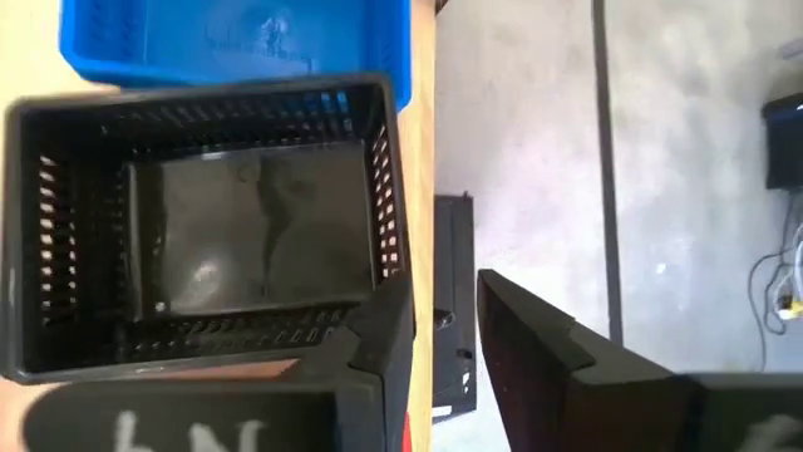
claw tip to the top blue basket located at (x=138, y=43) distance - 21.0 centimetres.
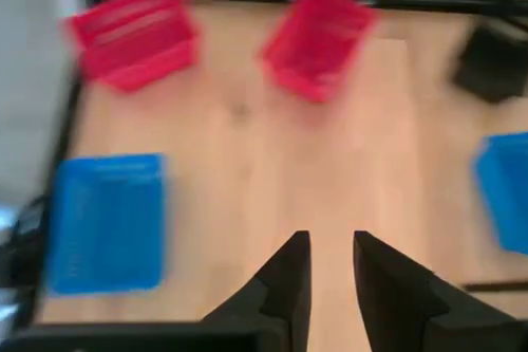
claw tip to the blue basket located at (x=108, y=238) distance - 40.0 centimetres.
